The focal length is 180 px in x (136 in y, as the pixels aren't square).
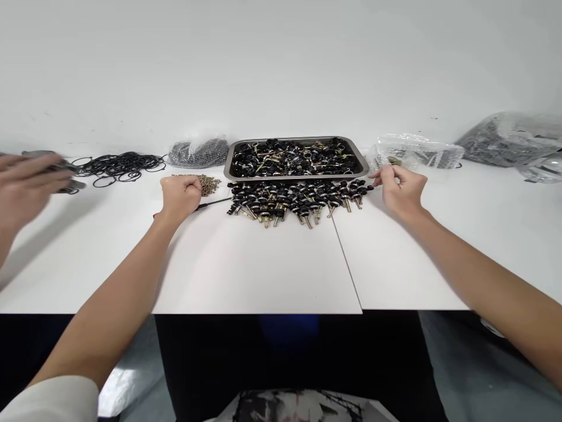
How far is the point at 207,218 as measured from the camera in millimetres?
349

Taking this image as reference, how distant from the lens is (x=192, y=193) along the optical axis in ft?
0.90

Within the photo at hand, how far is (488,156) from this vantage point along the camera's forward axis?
47.4 cm

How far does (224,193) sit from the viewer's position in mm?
399

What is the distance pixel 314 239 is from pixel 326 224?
4.8 cm

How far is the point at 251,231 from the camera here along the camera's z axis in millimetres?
332

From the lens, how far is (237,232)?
0.33 metres

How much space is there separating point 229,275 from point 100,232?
1.096ft

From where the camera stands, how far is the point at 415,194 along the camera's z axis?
32.2cm

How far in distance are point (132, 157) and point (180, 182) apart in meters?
0.35

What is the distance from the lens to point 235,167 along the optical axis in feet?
1.41

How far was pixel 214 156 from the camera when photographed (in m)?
0.43

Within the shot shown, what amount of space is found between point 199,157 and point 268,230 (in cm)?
28.1

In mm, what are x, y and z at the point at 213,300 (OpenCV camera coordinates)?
(-95, 164, 246)

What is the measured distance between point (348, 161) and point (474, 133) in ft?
1.15

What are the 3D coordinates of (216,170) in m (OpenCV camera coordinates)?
(-0.169, -0.139, 0.459)

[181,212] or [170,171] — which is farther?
[170,171]

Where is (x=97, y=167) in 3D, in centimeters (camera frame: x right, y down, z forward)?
(-50.1, -15.6, 44.9)

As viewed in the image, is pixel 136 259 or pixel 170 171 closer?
pixel 136 259

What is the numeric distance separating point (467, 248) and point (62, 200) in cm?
77.6
